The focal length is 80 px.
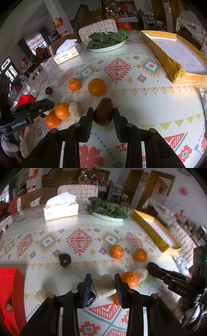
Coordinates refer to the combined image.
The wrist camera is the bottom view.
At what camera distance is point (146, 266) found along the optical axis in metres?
0.20

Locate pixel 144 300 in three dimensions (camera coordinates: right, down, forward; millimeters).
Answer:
(43, 46, 65)

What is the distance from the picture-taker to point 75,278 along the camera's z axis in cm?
14.0

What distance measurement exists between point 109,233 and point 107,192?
3.89 m

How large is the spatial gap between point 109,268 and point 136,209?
2.88m

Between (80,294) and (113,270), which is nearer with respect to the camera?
(80,294)

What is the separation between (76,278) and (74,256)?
51 millimetres

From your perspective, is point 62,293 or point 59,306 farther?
point 62,293

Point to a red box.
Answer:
[10, 292]

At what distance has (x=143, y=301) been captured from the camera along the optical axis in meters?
0.06

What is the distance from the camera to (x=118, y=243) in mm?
229

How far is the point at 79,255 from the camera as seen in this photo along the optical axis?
175 mm

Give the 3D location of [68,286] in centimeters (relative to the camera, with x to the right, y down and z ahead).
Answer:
(-6.3, 5.6, 12.8)

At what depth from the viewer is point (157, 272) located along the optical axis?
0.484 feet

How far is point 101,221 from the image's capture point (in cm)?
29.3

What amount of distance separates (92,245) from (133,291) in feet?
0.50

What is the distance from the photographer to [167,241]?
14.18 inches

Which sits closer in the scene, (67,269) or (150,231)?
(67,269)
